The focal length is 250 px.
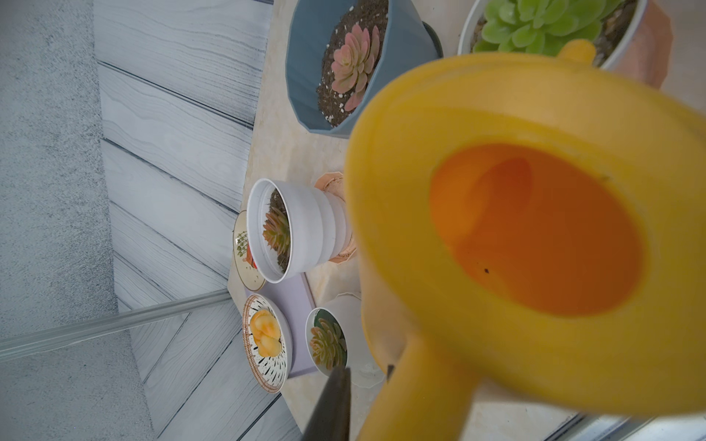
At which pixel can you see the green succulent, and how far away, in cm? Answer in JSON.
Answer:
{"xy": [535, 23], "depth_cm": 15.7}

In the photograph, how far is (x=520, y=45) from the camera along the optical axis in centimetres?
16.3

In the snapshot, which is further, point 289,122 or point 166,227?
point 166,227

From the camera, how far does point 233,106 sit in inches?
21.99

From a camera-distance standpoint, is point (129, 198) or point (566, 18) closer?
point (566, 18)

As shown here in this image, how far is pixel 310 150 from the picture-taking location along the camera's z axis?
0.437m

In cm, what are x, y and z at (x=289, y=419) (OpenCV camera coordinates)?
(-17.3, 41.8, 59.2)

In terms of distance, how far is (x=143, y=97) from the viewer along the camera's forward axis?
467 millimetres

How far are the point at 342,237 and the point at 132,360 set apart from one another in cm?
62.2

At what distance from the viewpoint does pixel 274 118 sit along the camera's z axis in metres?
0.505

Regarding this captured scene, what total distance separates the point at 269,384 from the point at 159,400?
24.4 centimetres

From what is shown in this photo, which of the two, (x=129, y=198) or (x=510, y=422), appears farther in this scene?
(x=129, y=198)

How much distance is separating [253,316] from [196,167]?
1.162ft

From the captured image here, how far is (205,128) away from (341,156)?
372mm

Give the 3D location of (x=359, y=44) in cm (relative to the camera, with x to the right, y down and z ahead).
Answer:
(-0.1, -16.1, 22.4)

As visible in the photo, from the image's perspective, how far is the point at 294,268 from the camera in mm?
308

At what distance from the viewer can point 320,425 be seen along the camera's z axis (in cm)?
6.7

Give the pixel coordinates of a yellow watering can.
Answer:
[535,229]

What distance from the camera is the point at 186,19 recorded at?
44.6 cm
